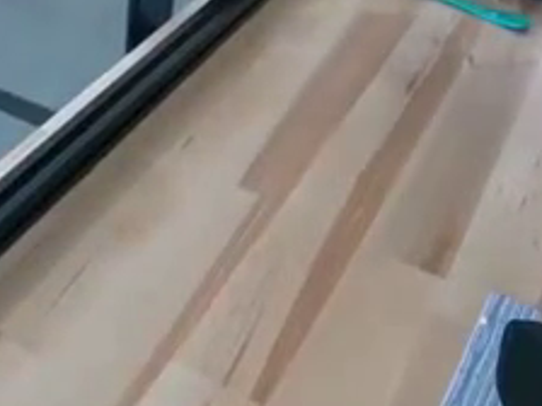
[request] Looking at this photo, what's the depth of the spot at <90, 271> in cm? A rough figure will do.
[reply] 37 centimetres
[request] Along the viewing direction, how far away is the spot at <71, 223> in cm? A rough figure will do.
[reply] 39 centimetres
[request] What's the extra depth of the spot at <506, 211> beyond the spot at <22, 187> in cm? A rough figure will do.
[reply] 6 centimetres
